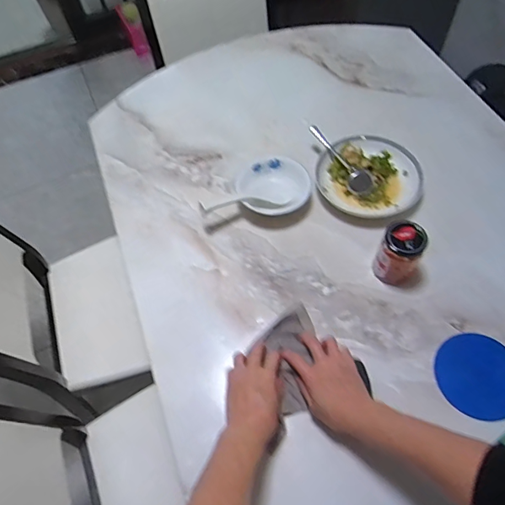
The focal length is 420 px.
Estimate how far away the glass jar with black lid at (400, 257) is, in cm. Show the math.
Edge pixels: (414, 222), (386, 284)
Real size parallel to the image plane ≈ 11.1 cm
Size in pixels = √((414 − 386)² + (284 − 222)²) = 68 px
Depth = focal length × real size / size in pixels = 420 × 11.1 / 68 = 68.6 cm
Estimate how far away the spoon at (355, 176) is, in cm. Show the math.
Edge pixels: (316, 126), (364, 195)
Real size parallel to the image plane ≈ 16.7 cm
Size in pixels = √((364 − 316)² + (195 − 126)²) = 84 px
Depth = focal length × real size / size in pixels = 420 × 16.7 / 84 = 83.5 cm
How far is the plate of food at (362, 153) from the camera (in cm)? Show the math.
Edge pixels: (315, 176), (423, 176)
Real size parallel to the image plane ≈ 21.1 cm
Size in pixels = 423 − 315 = 108 px
Depth = focal length × real size / size in pixels = 420 × 21.1 / 108 = 82.1 cm
